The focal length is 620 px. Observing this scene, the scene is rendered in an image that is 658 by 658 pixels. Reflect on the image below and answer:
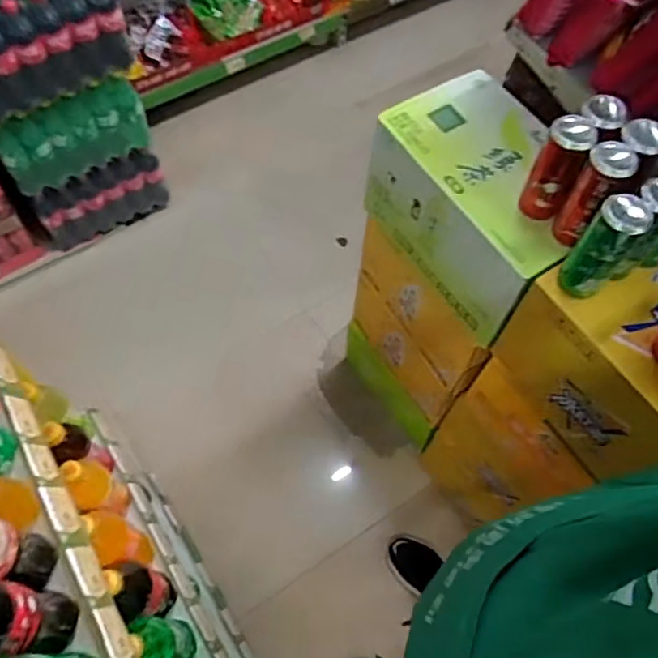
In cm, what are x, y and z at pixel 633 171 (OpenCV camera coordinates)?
(35.2, -18.2, 71.3)

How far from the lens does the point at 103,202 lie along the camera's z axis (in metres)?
1.943

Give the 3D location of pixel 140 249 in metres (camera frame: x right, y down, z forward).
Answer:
(-0.627, -0.266, 2.052)

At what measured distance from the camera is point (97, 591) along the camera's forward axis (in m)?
0.664

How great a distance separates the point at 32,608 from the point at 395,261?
87.7 cm

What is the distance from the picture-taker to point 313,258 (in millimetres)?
2158

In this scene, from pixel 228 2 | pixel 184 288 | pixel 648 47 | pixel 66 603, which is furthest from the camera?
pixel 228 2

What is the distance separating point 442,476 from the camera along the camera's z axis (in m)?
1.511

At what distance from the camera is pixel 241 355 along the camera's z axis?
6.782 feet

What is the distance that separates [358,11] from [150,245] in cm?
115.1

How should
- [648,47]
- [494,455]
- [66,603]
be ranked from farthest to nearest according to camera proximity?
[494,455], [648,47], [66,603]

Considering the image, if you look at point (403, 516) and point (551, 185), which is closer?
point (551, 185)

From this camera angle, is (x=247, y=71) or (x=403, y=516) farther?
(x=247, y=71)

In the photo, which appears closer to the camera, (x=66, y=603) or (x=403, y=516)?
(x=66, y=603)

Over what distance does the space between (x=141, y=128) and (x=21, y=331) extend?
0.702m

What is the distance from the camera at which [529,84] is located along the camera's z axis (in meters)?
1.031

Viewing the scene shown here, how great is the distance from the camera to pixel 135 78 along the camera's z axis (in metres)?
2.079

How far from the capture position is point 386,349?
56.98 inches

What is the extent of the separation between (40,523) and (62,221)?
146.0 centimetres

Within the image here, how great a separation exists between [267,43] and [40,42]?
927 millimetres

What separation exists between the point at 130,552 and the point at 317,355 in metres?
1.001

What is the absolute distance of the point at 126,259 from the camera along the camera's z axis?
6.676ft

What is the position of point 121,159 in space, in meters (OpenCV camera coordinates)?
(-0.635, -0.520, 1.889)
